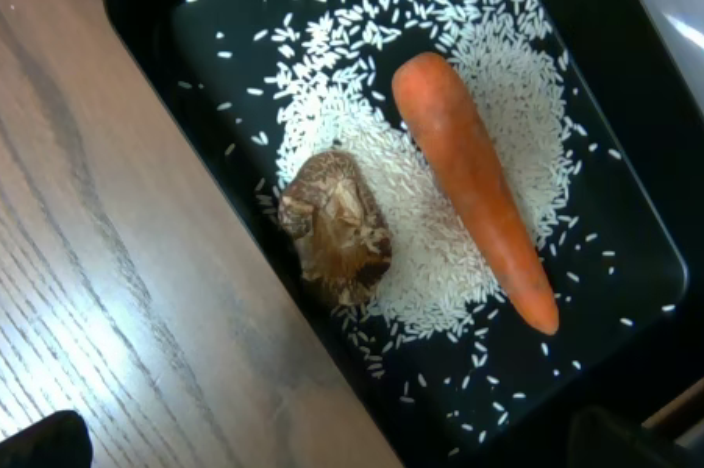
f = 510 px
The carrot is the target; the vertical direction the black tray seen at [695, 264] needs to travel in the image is up.
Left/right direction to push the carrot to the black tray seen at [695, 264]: right.
